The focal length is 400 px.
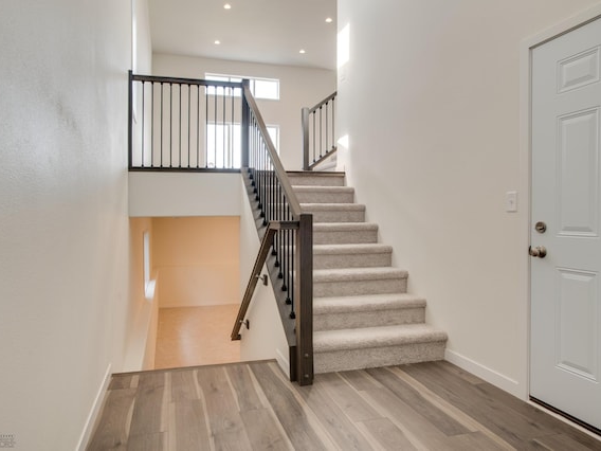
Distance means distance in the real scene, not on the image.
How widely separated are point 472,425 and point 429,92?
2.36 meters

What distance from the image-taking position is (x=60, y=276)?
1545mm

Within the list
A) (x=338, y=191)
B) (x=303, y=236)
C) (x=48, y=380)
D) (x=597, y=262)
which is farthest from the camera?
(x=338, y=191)

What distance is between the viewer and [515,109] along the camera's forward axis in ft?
7.81

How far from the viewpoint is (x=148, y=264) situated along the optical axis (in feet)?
24.4

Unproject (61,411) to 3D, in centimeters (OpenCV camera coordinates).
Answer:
(-91, 71, 150)

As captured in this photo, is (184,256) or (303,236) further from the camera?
(184,256)

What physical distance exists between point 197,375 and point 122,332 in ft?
4.05

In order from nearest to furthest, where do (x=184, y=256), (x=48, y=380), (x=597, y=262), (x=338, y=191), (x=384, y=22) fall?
(x=48, y=380) → (x=597, y=262) → (x=384, y=22) → (x=338, y=191) → (x=184, y=256)

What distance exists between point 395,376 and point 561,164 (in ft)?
5.26

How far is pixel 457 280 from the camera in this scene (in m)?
2.87

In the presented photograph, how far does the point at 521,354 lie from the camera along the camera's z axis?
2.35m

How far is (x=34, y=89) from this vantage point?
129 centimetres

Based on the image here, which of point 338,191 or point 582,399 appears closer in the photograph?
point 582,399

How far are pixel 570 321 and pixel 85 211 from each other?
255 centimetres

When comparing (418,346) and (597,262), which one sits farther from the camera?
(418,346)

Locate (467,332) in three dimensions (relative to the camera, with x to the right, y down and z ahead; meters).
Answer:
(1.15, 0.74, 2.78)

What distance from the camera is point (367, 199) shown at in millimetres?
4300

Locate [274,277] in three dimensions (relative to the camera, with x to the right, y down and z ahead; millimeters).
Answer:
(-207, 417, 3166)

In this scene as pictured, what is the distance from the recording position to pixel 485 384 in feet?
8.28

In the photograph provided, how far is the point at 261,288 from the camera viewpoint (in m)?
3.53

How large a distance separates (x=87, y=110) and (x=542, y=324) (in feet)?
9.02

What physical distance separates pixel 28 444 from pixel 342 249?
2774mm
